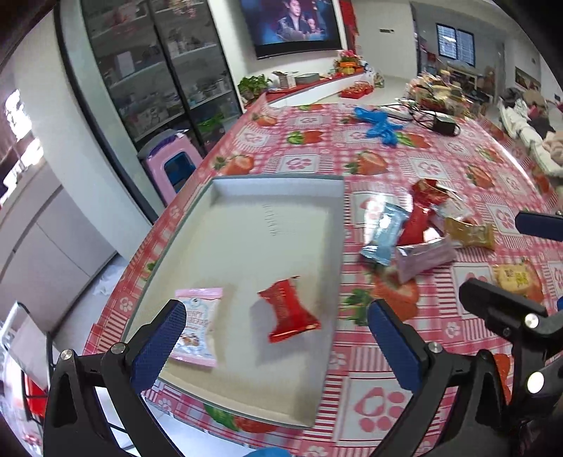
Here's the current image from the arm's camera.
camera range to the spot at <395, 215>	243 mm
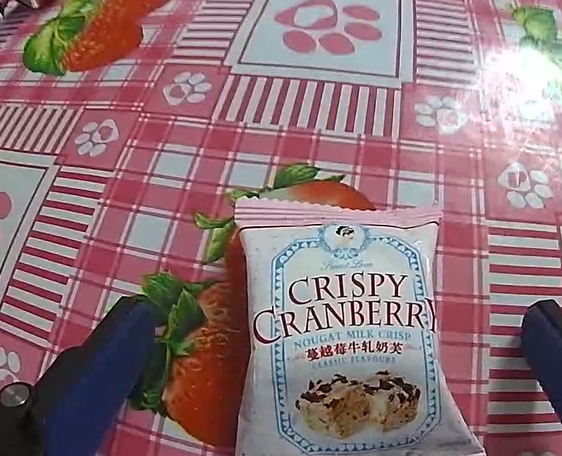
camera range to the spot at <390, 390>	88 mm
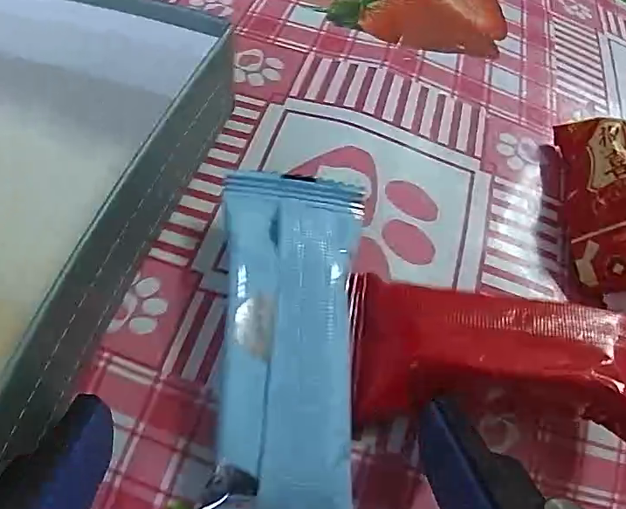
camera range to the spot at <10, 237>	132 mm
